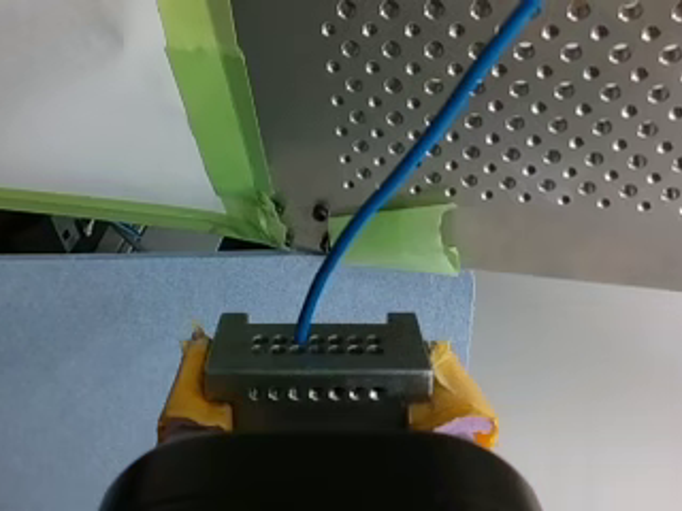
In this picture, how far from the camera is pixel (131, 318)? roughly 49.5 centimeters
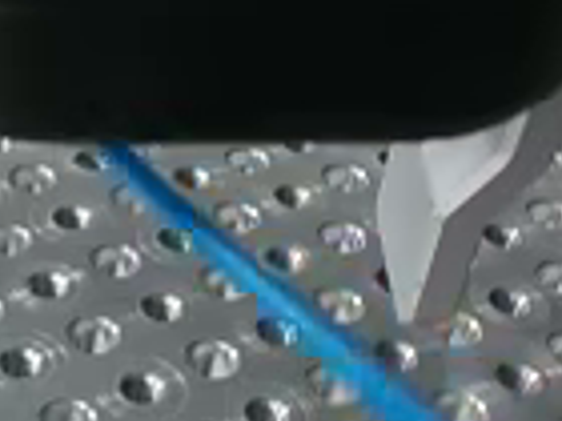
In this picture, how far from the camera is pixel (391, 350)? roughly 21.2 centimeters
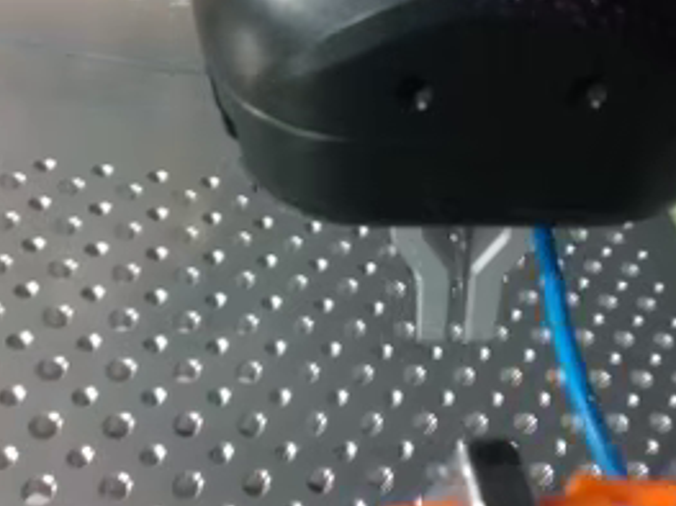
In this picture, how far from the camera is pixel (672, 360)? roughly 31.8 centimeters
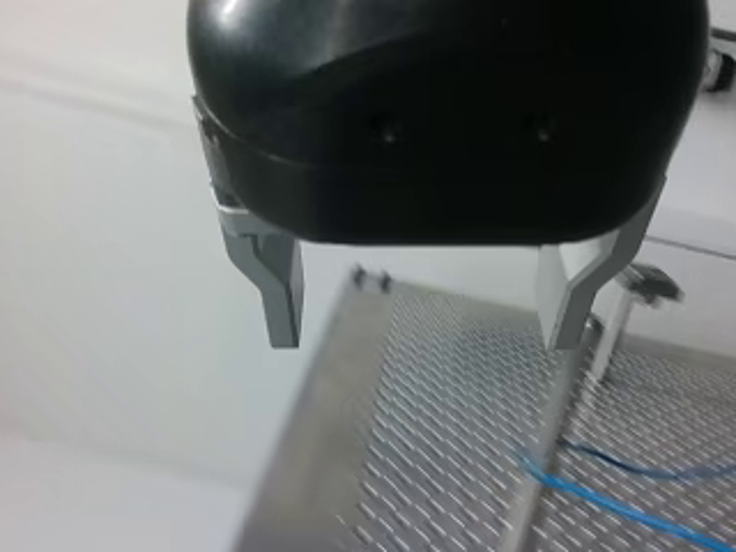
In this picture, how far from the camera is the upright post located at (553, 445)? roughly 30.8 centimeters
